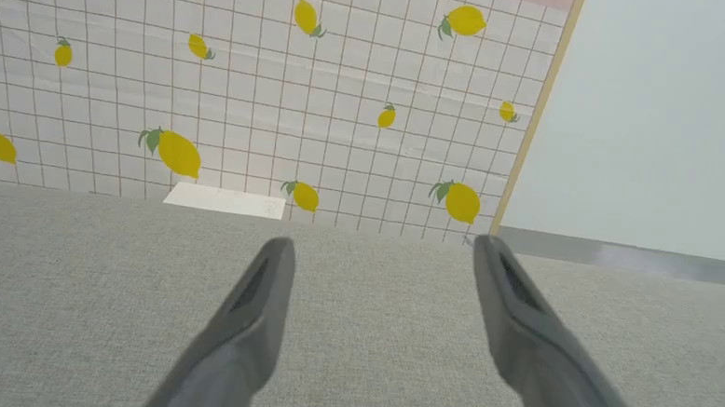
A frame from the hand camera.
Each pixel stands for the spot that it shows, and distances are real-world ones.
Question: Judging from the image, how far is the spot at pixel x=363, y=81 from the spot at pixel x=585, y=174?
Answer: Somewhere around 25.2 inches.

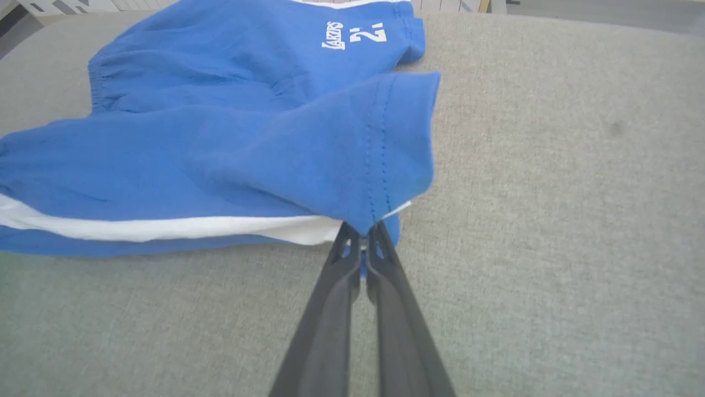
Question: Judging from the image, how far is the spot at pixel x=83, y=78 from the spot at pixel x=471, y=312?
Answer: Somewhere around 17.1 inches.

